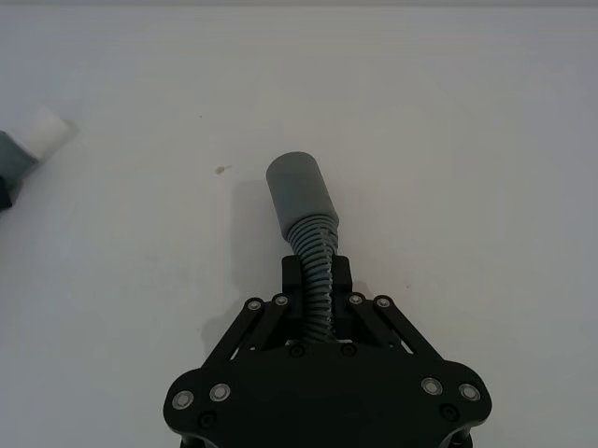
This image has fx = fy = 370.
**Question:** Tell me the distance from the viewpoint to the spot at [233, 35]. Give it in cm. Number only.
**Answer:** 29.4

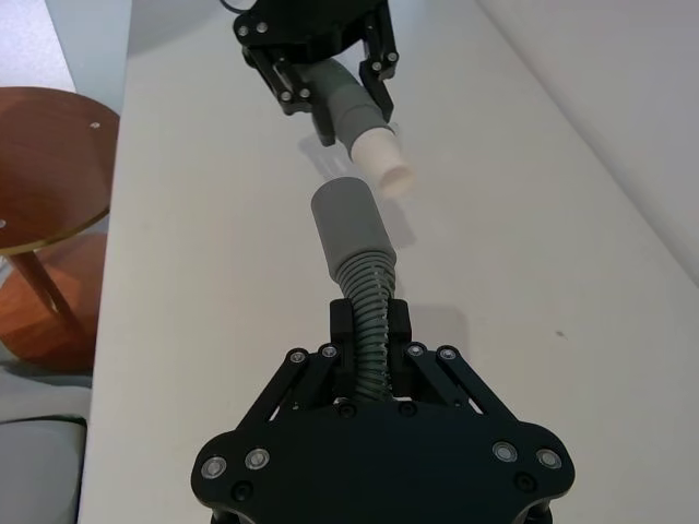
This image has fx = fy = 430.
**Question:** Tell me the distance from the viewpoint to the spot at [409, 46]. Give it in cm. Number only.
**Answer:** 56.2

